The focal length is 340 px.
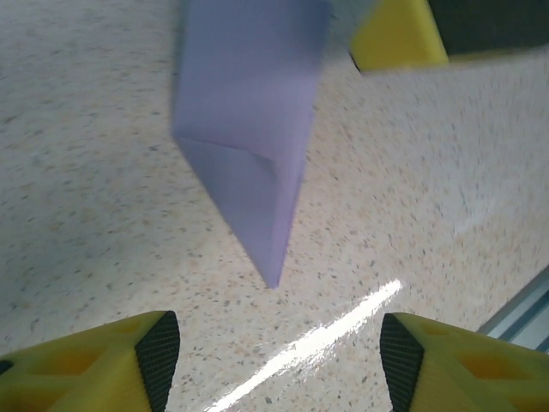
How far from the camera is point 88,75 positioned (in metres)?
0.232

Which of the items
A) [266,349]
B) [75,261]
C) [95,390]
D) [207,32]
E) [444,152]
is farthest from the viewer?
[444,152]

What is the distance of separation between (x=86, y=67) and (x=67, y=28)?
3.1 centimetres

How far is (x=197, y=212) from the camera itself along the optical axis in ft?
0.775

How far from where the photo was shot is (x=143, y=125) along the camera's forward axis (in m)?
0.236

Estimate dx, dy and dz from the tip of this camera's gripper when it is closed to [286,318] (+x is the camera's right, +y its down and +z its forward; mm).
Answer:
(7, 47, 147)

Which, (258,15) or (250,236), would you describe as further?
(258,15)

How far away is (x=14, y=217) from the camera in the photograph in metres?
0.209

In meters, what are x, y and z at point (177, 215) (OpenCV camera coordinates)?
(-0.068, 0.007, 0.233)

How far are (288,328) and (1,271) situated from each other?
0.617ft

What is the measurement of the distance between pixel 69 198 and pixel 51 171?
2.1 centimetres

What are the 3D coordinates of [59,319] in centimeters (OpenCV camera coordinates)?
(-13.5, 7.1, 20.7)

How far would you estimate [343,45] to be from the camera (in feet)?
0.932

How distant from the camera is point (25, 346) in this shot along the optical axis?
0.201 meters

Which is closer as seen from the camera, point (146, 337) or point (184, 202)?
point (146, 337)

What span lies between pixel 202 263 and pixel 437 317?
19.2cm

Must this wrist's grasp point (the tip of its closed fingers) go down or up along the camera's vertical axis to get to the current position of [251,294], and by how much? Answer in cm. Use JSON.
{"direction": "down", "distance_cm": 2.9}

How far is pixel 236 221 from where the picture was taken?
24.1 cm

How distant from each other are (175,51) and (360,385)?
0.284m

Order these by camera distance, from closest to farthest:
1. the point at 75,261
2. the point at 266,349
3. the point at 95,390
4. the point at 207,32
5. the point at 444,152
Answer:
the point at 95,390 < the point at 75,261 < the point at 266,349 < the point at 207,32 < the point at 444,152

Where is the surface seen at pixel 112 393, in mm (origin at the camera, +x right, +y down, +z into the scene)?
(-29, 34, 59)

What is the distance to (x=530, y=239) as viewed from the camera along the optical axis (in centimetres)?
30.1

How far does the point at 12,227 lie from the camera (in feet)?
0.683

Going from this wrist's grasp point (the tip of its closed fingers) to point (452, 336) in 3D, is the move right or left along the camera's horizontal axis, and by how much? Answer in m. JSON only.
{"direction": "right", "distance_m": 0.038}

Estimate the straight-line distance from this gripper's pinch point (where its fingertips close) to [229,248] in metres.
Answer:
0.149

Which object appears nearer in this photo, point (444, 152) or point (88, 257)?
point (88, 257)

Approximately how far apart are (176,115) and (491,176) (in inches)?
10.97
